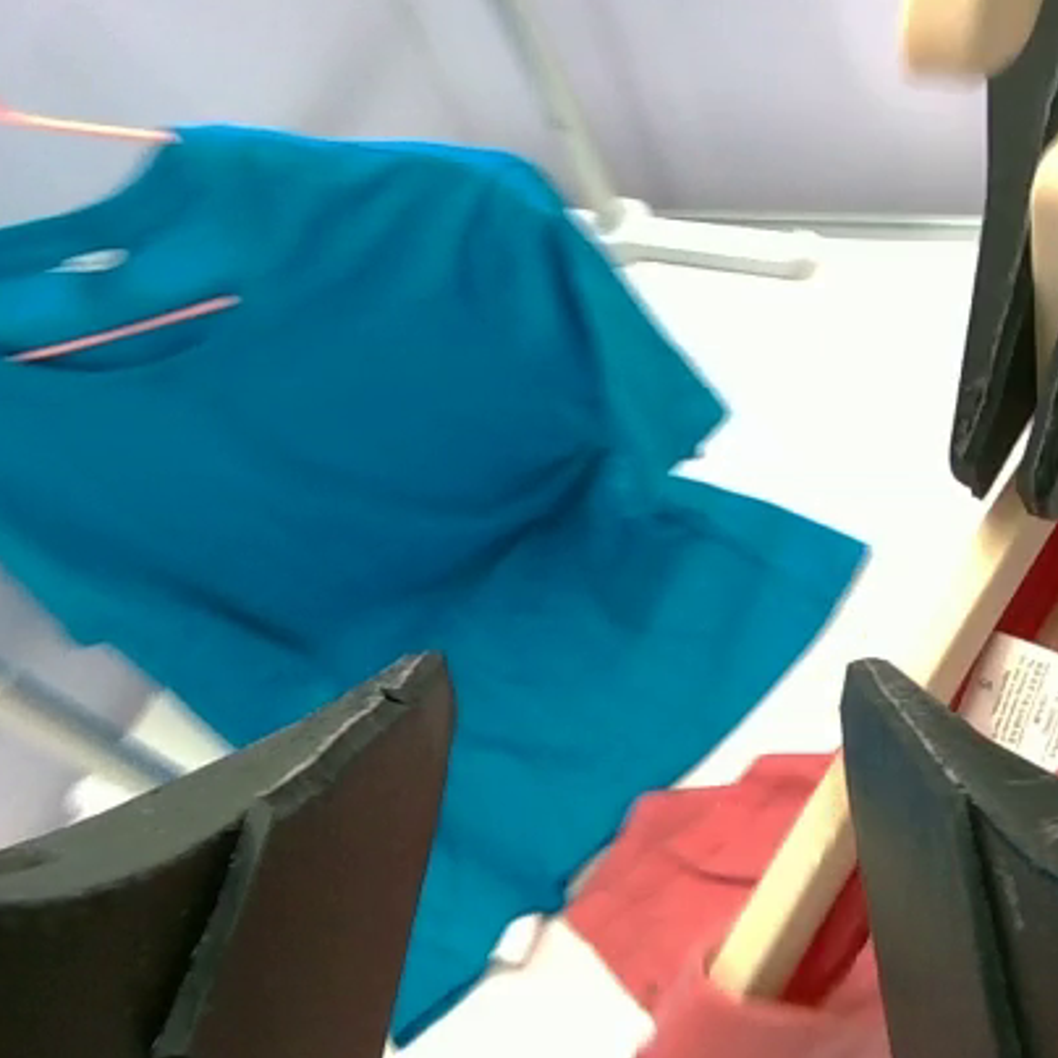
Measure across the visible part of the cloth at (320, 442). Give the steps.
True span ≈ 41.0 cm
Opposite edges: (104, 203), (638, 793)
Apparent span = √((638 - 104)² + (793 - 203)²) = 796 px
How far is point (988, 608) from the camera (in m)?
0.159
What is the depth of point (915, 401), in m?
0.720
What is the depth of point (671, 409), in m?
0.563
